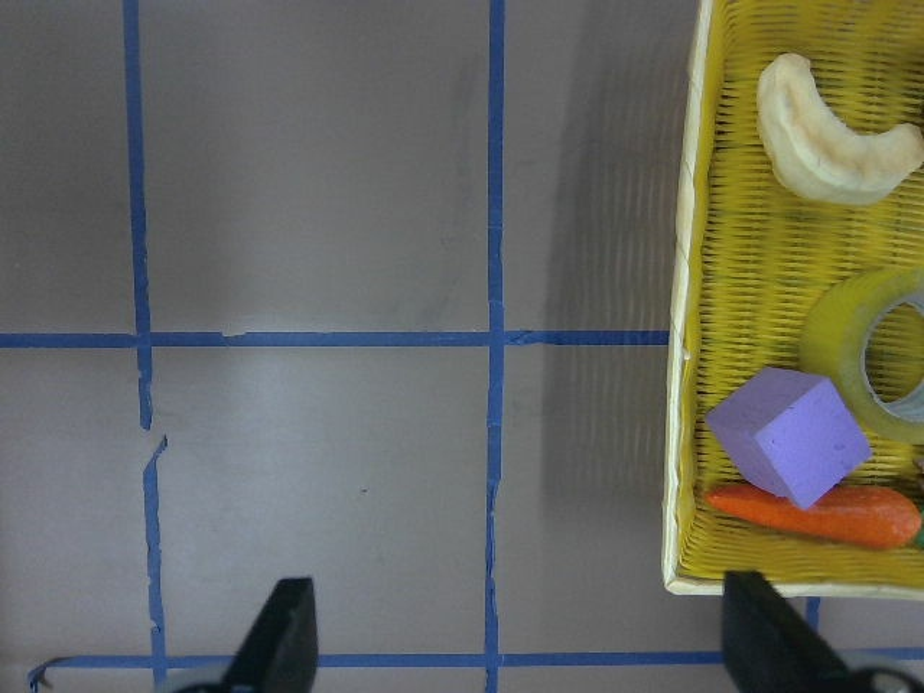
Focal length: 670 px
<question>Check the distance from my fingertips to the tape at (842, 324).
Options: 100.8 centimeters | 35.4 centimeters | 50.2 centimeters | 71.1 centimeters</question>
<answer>35.4 centimeters</answer>
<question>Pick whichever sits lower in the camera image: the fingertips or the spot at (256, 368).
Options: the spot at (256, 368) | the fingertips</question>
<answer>the fingertips</answer>
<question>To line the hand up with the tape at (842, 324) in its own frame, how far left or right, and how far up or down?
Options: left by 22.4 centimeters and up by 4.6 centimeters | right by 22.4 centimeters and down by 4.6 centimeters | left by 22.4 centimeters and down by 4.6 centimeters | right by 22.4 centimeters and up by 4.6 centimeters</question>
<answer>right by 22.4 centimeters and up by 4.6 centimeters</answer>
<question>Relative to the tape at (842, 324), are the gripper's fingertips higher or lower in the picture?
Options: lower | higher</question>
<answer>lower</answer>
